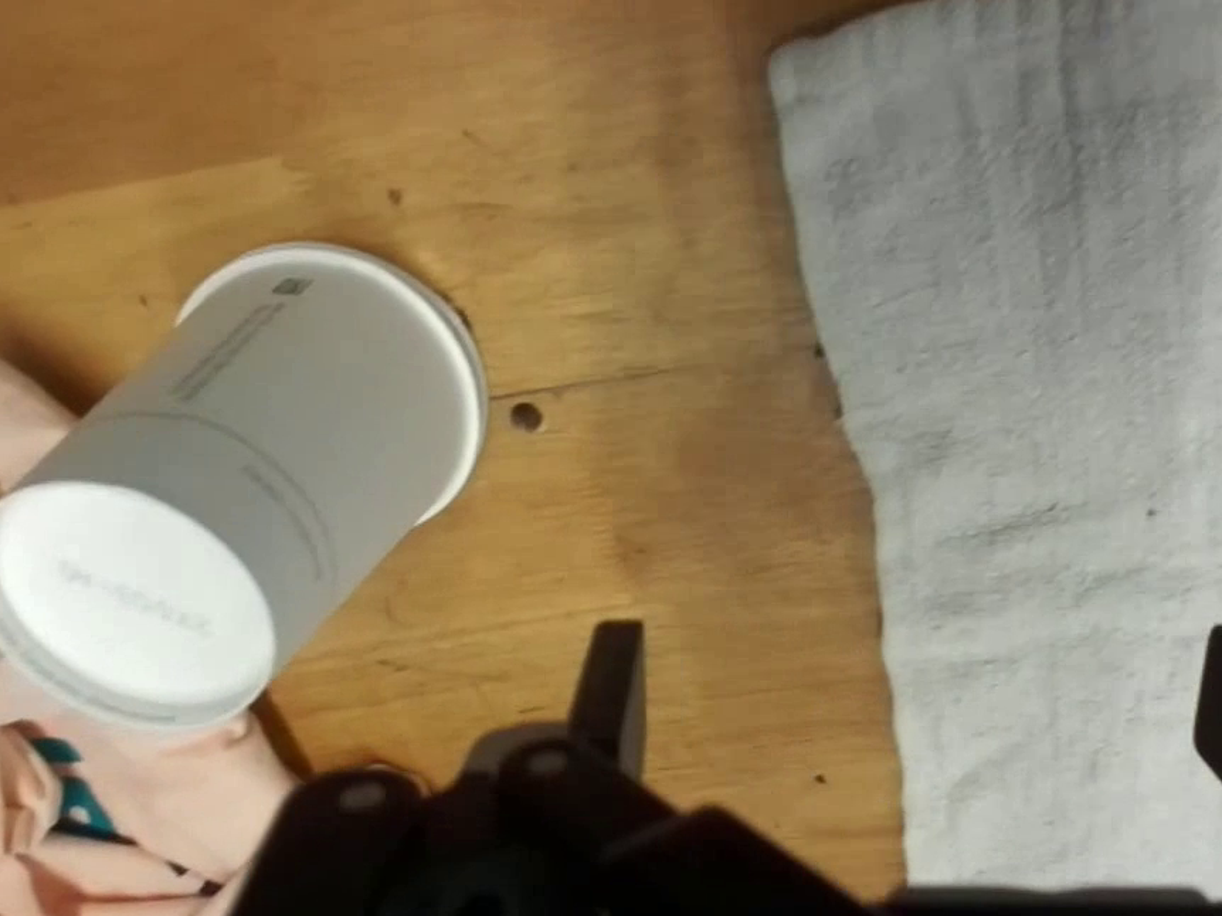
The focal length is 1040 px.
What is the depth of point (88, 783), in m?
0.38
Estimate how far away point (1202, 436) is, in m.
0.30
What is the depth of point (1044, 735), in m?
0.36
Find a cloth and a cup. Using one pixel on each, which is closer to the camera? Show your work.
Cloth: pixel (1214, 236), depth ~ 27.5 cm
Cup: pixel (199, 522), depth ~ 19.7 cm
Compare the depths: 19.7 < 27.5
Closer: cup
